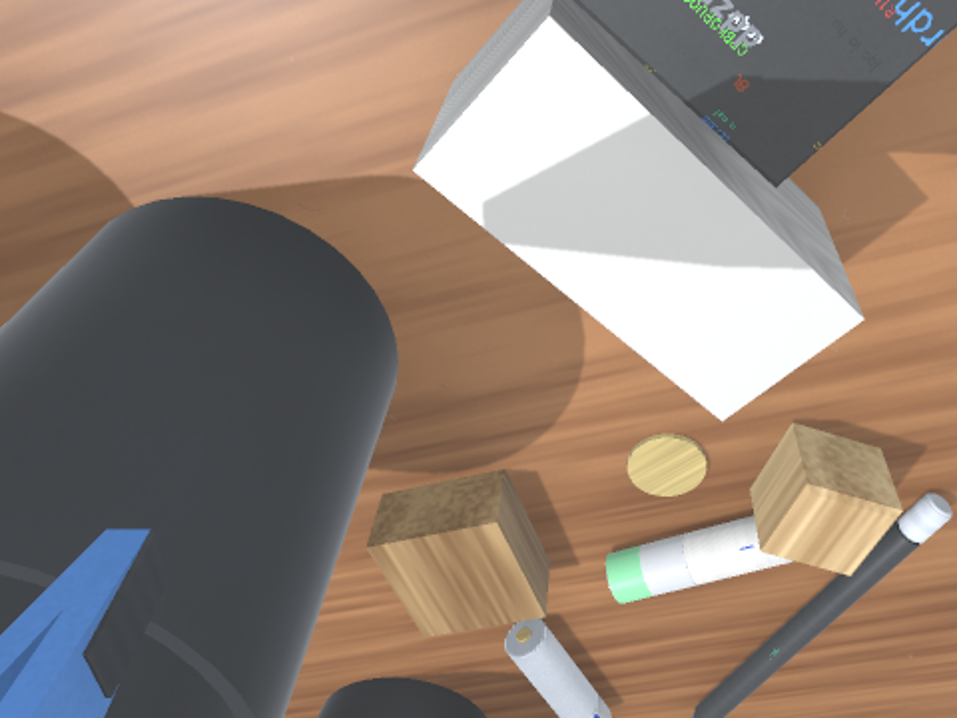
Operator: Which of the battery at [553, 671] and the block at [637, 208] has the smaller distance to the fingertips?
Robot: block
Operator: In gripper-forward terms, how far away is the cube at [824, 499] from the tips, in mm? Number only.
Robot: 85
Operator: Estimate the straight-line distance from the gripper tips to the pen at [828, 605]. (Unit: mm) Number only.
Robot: 179
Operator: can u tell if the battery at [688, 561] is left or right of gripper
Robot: right
